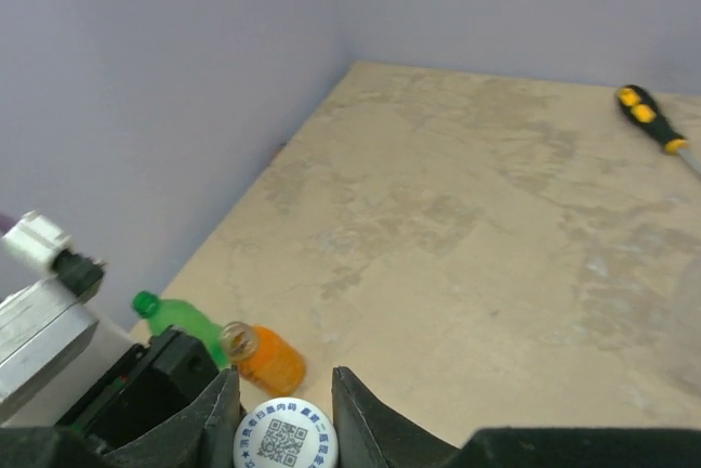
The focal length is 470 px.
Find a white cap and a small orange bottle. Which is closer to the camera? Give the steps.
White cap: pixel (287, 452), depth ≈ 10.0 cm
Small orange bottle: pixel (264, 356), depth ≈ 50.9 cm
Comparison: 10.0 < 50.9
Closer: white cap
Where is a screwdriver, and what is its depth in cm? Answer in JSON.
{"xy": [637, 103], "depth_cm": 51.4}
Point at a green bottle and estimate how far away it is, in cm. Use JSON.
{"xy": [166, 313], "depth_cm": 55.4}
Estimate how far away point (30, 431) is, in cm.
3.4
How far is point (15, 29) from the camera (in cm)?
55.9
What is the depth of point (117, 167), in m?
0.695
